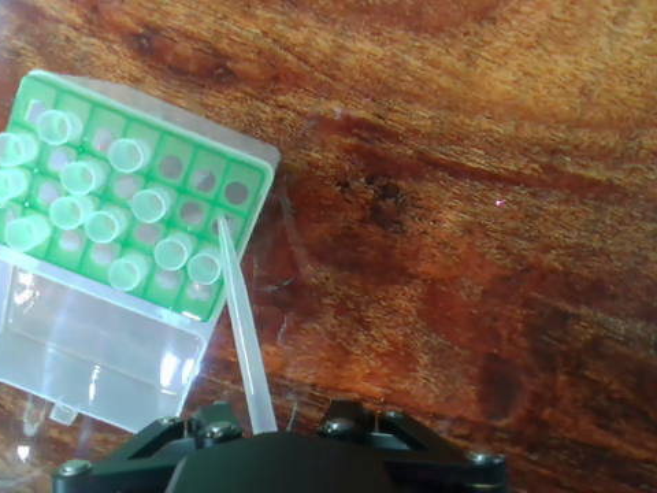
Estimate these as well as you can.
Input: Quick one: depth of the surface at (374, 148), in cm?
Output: Roughly 41.3 centimetres from the viewpoint.
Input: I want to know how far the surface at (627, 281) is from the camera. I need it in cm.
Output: Estimated at 43.5 centimetres.
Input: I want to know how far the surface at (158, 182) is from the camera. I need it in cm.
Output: 28.5 centimetres.
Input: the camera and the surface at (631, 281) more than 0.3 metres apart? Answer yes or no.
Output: yes
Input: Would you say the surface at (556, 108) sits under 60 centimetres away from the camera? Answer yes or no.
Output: yes
